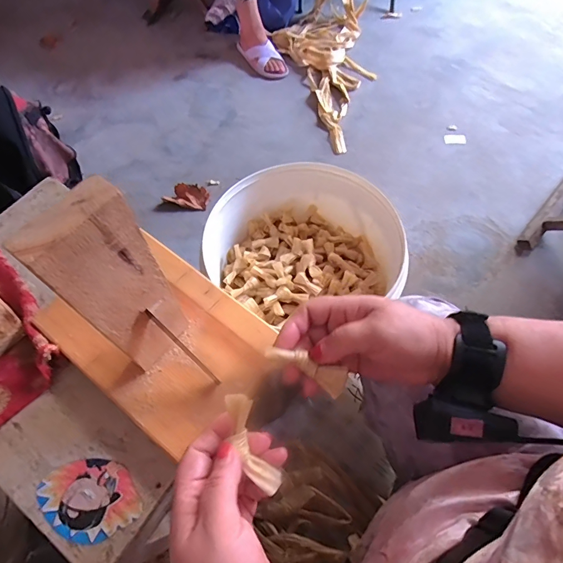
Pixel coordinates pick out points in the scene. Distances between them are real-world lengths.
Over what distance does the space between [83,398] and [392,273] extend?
17.48 inches

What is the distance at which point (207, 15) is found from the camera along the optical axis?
129.2 cm

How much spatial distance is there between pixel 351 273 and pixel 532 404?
0.331 meters

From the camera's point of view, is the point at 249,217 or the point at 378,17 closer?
the point at 249,217

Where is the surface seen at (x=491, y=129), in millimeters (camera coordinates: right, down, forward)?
(588, -426, 1089)

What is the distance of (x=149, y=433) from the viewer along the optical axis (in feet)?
1.069

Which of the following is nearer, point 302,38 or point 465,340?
point 465,340

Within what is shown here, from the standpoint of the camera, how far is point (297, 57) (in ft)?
4.027

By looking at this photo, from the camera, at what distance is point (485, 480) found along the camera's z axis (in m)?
0.306

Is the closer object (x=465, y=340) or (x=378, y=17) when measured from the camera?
(x=465, y=340)

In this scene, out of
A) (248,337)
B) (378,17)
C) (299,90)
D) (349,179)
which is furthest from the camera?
(378,17)

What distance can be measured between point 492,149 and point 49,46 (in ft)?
4.761

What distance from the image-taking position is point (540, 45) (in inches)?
48.02

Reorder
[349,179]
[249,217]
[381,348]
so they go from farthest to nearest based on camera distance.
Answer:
[249,217], [349,179], [381,348]

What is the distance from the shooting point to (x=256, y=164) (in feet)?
3.534

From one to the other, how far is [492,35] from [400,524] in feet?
4.975

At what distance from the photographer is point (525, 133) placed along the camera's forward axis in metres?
1.078

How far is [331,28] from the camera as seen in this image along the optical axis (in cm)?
131.0

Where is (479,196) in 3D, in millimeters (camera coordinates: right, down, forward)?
(513, -220, 1008)

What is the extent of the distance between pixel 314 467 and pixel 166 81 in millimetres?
1155

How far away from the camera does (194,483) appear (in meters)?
0.265

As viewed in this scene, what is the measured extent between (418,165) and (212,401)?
0.943 metres

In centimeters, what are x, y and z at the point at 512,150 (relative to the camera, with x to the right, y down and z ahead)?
(63.4, -35.9, 106.5)
